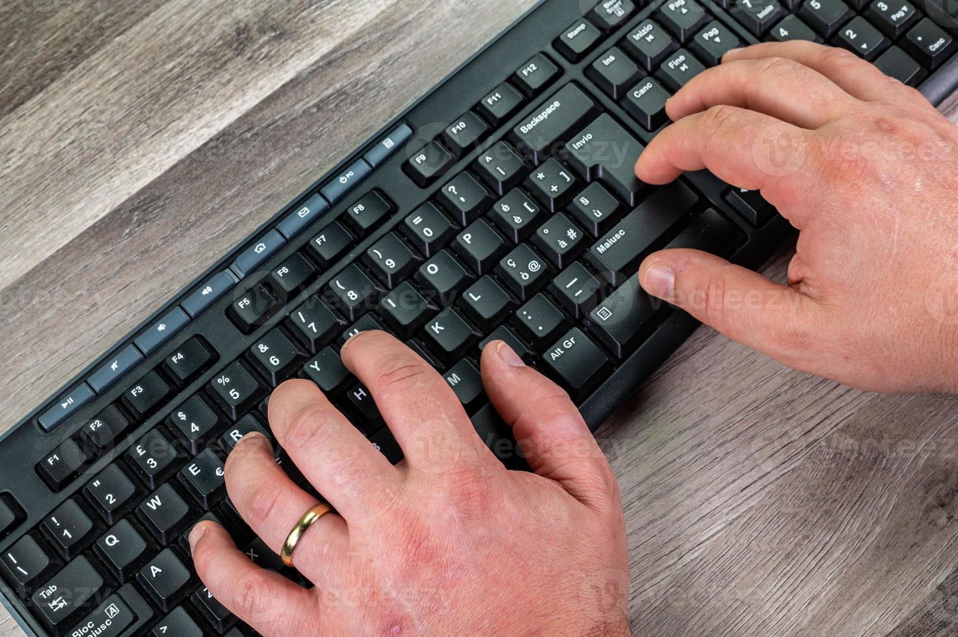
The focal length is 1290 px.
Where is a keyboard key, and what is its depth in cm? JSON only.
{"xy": [640, 232], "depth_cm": 47.3}
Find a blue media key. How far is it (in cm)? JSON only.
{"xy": [209, 292], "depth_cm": 46.2}
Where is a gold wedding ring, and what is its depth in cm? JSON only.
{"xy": [300, 532], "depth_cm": 42.7}
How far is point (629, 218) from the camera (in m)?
0.473
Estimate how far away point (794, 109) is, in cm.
46.9
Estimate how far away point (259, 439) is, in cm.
44.3
